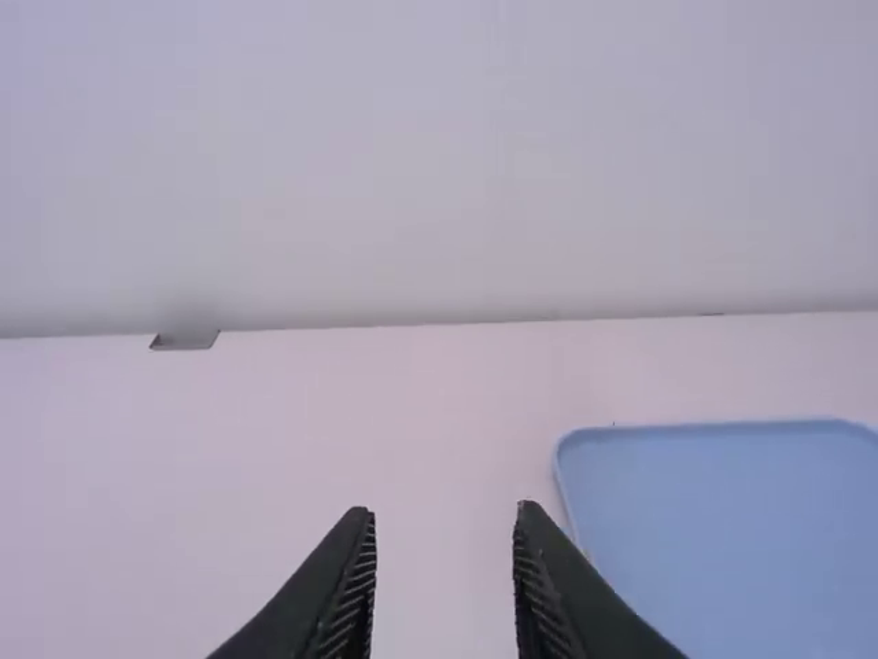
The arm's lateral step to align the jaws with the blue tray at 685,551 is 161 millimeters to the right.
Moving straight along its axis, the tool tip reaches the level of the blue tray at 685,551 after 187 millimeters.
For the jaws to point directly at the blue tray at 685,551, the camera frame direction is down.
